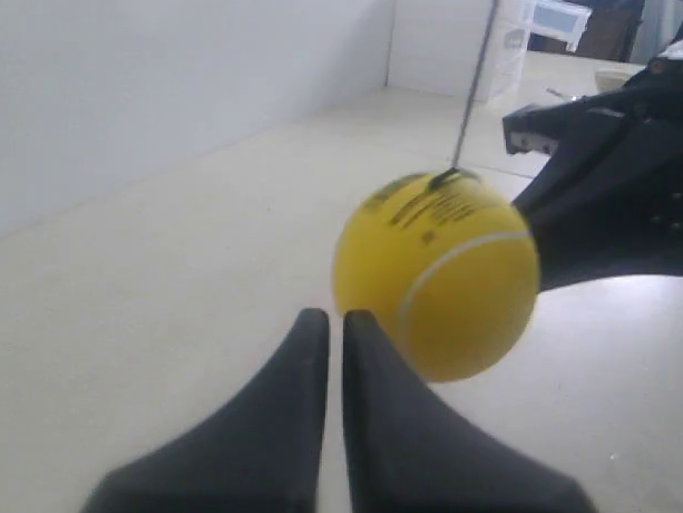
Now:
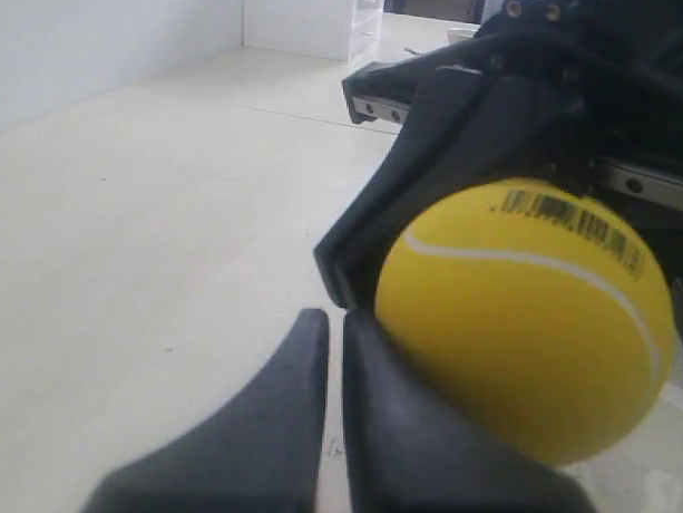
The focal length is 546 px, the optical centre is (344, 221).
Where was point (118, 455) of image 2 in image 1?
hidden
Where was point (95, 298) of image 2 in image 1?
[264, 311]
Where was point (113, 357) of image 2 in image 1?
hidden
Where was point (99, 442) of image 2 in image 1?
hidden
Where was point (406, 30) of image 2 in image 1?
[549, 70]
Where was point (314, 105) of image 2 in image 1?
[455, 145]
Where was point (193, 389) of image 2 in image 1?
hidden
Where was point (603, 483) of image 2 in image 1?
out of view
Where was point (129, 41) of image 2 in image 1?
[291, 83]
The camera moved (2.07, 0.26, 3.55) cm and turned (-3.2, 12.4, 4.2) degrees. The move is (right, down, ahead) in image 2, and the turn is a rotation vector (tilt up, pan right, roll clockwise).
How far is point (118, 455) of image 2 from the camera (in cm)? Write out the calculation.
Match in image 1: hidden, so can't triangulate
Depth by eye ≈ 27.7 cm
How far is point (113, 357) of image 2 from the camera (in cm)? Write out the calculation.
Match in image 1: hidden, so can't triangulate
Depth by eye ≈ 33.6 cm
